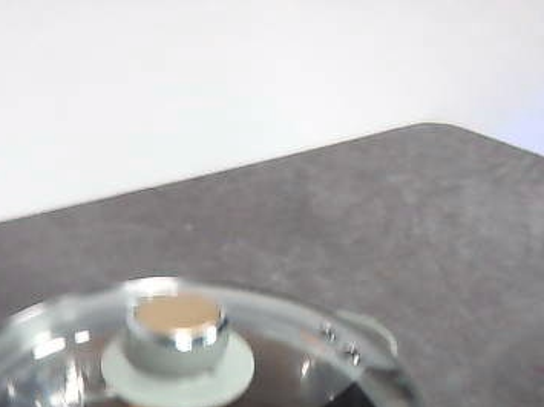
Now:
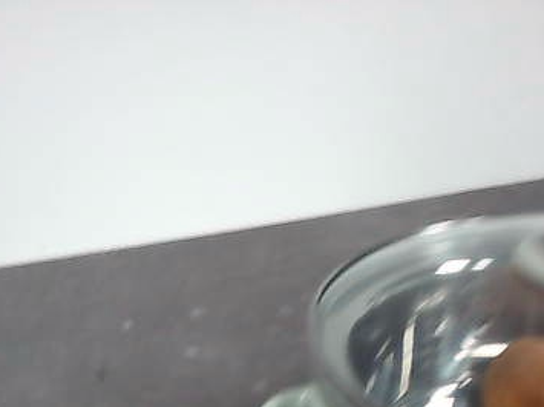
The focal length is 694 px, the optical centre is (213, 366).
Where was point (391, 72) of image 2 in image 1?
[29, 82]
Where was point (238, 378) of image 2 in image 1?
out of view
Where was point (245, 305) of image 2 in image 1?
out of view
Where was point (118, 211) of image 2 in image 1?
out of view
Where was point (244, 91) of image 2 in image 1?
out of view
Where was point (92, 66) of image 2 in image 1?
out of view
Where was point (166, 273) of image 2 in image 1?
out of view
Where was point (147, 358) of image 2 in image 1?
out of view
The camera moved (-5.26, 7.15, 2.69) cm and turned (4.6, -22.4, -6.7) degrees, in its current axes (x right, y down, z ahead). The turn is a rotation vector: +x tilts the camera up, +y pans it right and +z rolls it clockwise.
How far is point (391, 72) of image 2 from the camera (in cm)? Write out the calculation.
In image 1: (29, 82)
Lens distortion: small
Without the rotation = (29, 82) rotated by (-4.6, 22.4, 6.7) degrees = (335, 147)
Parallax in y = 147 - 72 = 75 px
Pixels from centre = 147 - 366 = -219 px
Depth = (focal length * move down - pixels from centre * move ahead) / parallax = (694 * 7.15 - (-219) * 2.69) / 75 = (4962.1 - (-589.11)) / 75 = 5551.21 / 75 = 74.0 cm
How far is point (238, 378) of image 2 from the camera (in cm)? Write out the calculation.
In image 1: out of view, so can't triangulate
Depth ≈ 52.4 cm
